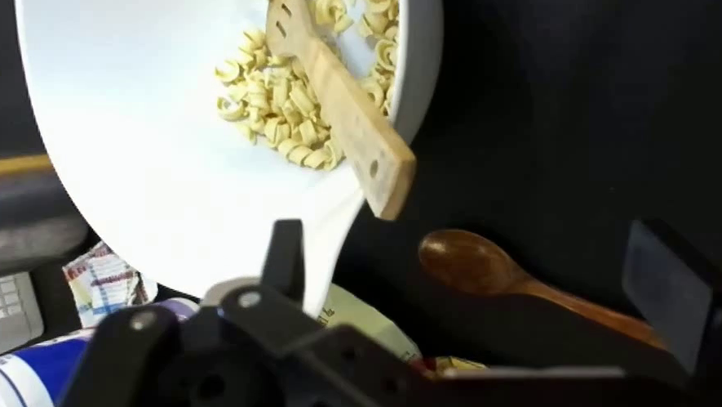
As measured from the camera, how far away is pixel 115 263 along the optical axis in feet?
2.005

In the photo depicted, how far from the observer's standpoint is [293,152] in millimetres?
423

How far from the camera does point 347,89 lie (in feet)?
0.863

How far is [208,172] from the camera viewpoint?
42.2 centimetres

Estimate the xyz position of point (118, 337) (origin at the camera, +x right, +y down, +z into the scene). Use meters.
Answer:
(-0.043, 0.024, 0.107)

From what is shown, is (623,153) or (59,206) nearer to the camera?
(623,153)

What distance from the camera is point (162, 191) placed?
1.321 feet

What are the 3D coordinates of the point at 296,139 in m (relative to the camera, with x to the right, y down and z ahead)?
(-0.046, -0.046, 0.430)

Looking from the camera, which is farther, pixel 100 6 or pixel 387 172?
pixel 100 6

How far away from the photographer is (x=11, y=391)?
41.3 centimetres

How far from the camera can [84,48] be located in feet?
1.303

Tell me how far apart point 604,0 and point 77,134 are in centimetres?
33.4

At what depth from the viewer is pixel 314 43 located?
1.078 feet

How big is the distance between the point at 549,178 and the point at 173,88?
0.270m

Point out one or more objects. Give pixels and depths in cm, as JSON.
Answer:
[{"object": "slotted wooden spatula", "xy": [354, 114], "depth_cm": 24.8}]

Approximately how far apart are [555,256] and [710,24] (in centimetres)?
14.9

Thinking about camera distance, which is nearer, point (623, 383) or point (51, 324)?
point (623, 383)

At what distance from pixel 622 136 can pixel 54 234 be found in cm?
55.4
